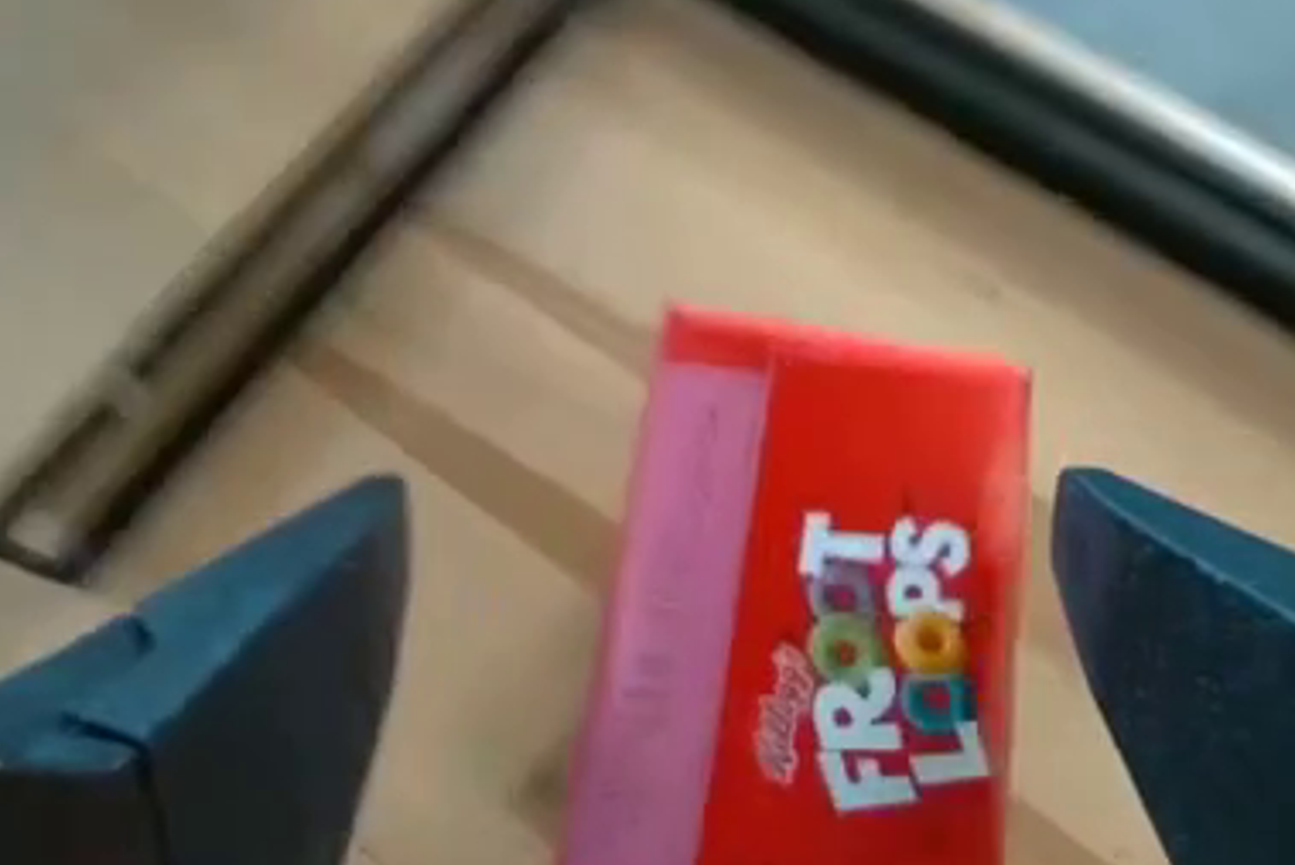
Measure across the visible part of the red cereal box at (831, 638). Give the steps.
Physical size ≈ 4.1 cm
Edge pixels: (607, 624), (1013, 650)
Apparent size = √((1013 - 607)² + (650 - 624)²) = 407 px
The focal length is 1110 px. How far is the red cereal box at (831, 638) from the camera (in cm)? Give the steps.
Depth = focal length × physical size / apparent size = 1110 × 4.1 / 407 = 11.2 cm
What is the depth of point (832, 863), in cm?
10.3
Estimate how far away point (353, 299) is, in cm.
25.7
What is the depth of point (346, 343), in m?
0.253
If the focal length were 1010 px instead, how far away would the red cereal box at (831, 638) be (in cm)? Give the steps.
Depth = focal length × physical size / apparent size = 1010 × 4.1 / 407 = 10.2 cm
